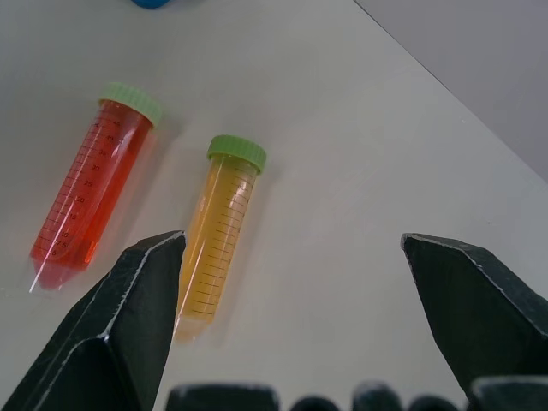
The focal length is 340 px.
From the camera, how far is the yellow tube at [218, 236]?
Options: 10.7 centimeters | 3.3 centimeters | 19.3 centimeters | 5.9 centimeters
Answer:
19.3 centimeters
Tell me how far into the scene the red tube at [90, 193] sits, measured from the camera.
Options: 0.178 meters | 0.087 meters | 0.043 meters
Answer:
0.178 meters
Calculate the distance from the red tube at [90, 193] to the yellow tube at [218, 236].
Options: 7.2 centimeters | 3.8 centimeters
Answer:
7.2 centimeters
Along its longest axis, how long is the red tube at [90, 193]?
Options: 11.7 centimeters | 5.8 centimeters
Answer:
11.7 centimeters
